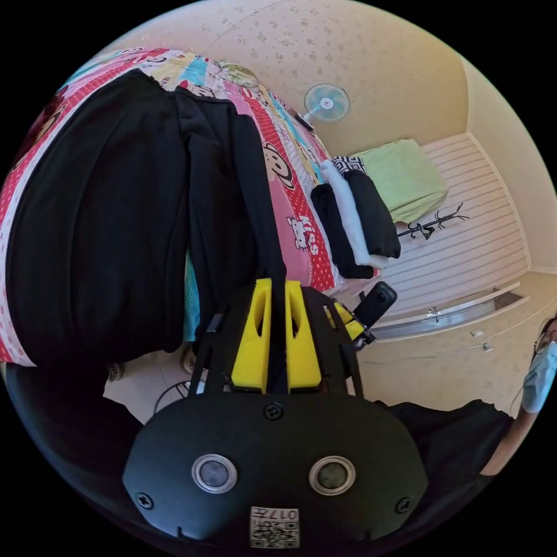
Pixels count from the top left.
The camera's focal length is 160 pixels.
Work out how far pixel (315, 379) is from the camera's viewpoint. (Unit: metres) 0.061
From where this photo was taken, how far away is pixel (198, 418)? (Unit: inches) 1.6
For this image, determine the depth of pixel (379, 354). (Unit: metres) 1.241
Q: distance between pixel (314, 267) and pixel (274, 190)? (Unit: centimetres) 21.8
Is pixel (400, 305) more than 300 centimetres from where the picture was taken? No.
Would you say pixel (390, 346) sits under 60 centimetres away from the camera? No.
